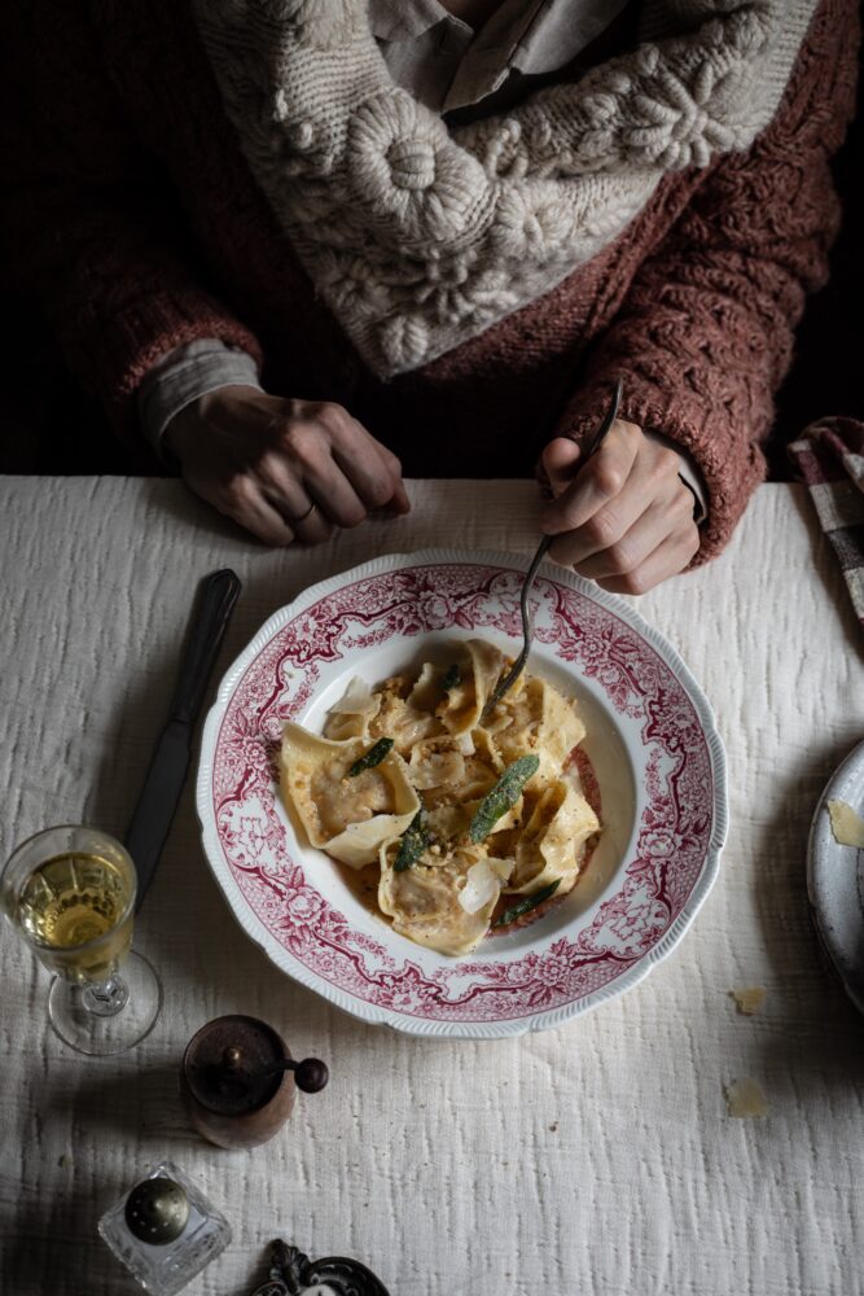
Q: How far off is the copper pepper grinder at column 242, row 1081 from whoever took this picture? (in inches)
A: approximately 24.7 in
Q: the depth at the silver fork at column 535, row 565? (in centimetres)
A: approximately 73.5 cm
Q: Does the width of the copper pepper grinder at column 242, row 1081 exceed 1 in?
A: yes
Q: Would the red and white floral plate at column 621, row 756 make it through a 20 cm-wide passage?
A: no
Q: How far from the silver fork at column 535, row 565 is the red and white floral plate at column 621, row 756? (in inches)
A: approximately 4.0 in
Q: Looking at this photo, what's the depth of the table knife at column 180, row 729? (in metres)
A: approximately 0.728 m
